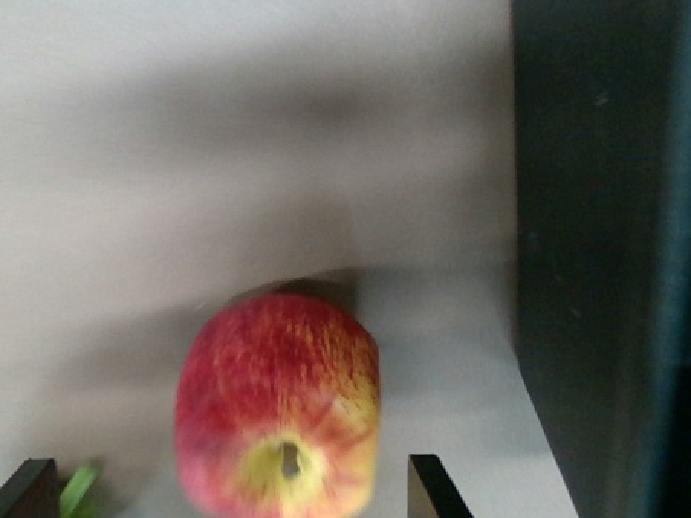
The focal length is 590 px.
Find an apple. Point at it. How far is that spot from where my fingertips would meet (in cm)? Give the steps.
Where the fingertips would meet: at (236, 470), depth ≈ 16.4 cm
Apple: at (277, 388), depth ≈ 15.9 cm
Forward = object depth - fingertip depth = 15.9 - 16.4 = -0.5 cm
Right of the fingertips ≈ 1.1 cm
Down from the fingertips ≈ -2.4 cm
Distance = √(forward² + right² + down²) = √((-0.5)² + 1.1² + (-2.4)²) = 2.7 cm
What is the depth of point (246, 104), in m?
0.19
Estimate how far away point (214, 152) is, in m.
0.19
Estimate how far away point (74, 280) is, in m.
0.21
